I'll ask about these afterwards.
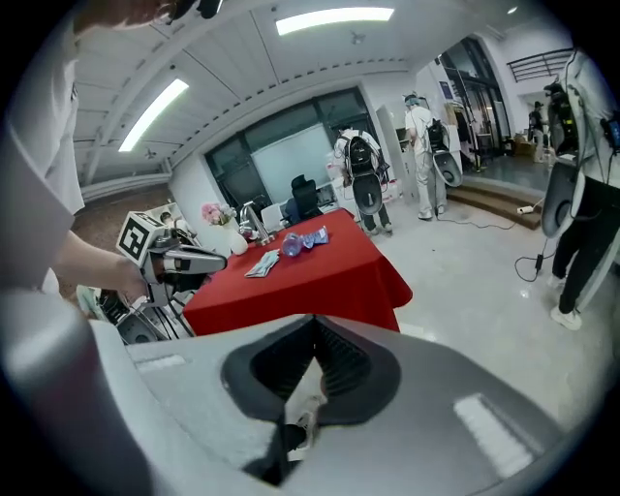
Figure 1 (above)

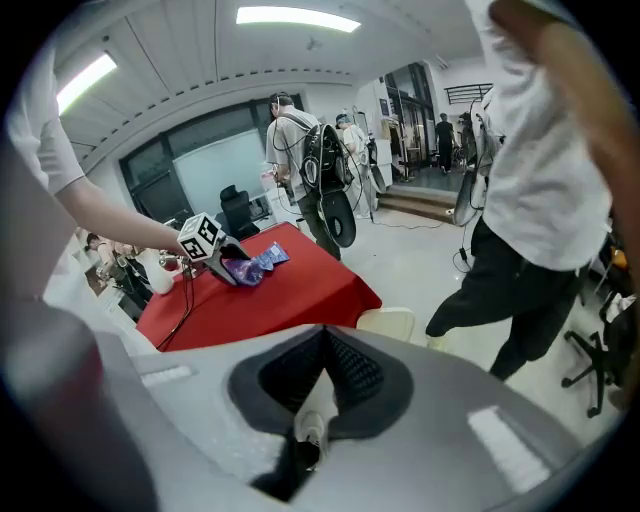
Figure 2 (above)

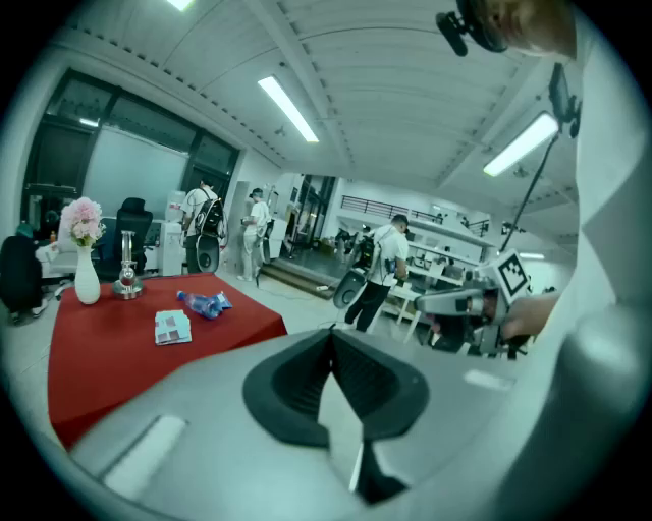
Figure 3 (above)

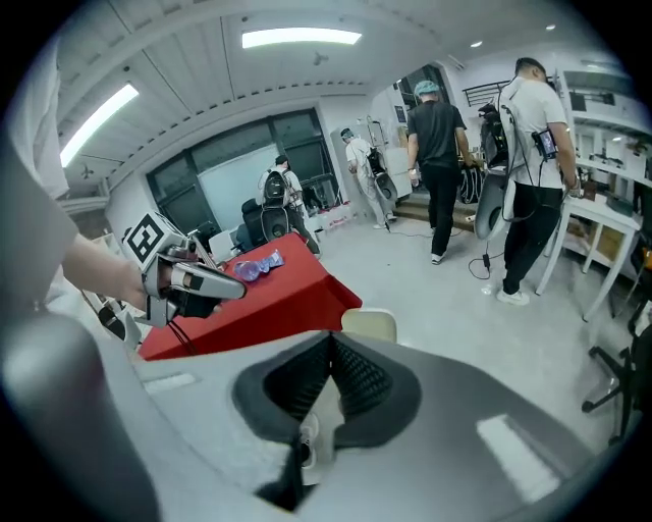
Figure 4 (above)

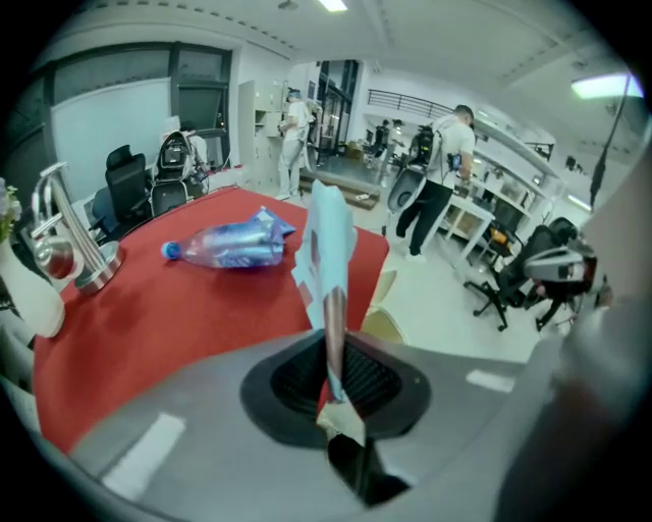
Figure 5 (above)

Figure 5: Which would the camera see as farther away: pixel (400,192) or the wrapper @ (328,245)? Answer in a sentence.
Between pixel (400,192) and the wrapper @ (328,245), the object deeper in the scene is pixel (400,192).
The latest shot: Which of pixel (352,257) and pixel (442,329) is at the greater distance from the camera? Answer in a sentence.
Between pixel (352,257) and pixel (442,329), the greater distance from the camera belongs to pixel (442,329).
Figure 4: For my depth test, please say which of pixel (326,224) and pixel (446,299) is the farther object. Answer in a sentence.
Given pixel (326,224) and pixel (446,299), the farther one from the lens is pixel (326,224).
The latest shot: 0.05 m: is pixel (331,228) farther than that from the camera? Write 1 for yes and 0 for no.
1
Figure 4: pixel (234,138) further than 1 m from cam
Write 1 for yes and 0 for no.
1
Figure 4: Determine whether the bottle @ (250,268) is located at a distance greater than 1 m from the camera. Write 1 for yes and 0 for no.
0
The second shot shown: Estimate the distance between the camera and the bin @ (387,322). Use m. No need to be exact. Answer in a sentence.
The camera sees the bin @ (387,322) at a depth of 0.4 m.
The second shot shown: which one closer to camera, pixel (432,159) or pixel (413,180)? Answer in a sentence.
Out of pixel (432,159) and pixel (413,180), closest to the camera is pixel (413,180).
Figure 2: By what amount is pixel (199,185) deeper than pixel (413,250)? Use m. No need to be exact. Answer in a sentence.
Relative to pixel (413,250), pixel (199,185) is further back by 0.6 m.
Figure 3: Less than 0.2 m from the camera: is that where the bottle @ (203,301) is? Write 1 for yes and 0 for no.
0
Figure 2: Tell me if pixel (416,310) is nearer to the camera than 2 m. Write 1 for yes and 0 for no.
1
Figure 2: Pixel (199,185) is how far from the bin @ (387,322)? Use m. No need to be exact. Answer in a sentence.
The Euclidean distance from the bin @ (387,322) to pixel (199,185) measures 3.3 m.
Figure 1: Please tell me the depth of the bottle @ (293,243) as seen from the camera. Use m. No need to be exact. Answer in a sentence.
The bottle @ (293,243) appears at a camera distance of 0.5 m.
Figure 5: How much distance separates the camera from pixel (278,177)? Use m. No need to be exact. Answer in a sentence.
The estimated depth of pixel (278,177) from the camera is 2.7 m.
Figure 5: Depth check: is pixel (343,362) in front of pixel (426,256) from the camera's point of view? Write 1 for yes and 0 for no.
1
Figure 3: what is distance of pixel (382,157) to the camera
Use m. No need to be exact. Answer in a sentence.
The distance between the lens and pixel (382,157) is 2.5 m.
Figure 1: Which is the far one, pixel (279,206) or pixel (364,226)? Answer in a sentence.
Of the two, pixel (279,206) and pixel (364,226), the farther is pixel (279,206).
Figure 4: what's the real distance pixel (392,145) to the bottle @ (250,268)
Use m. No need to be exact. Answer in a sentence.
The bottle @ (250,268) lies at a distance from pixel (392,145) of about 3.4 m.
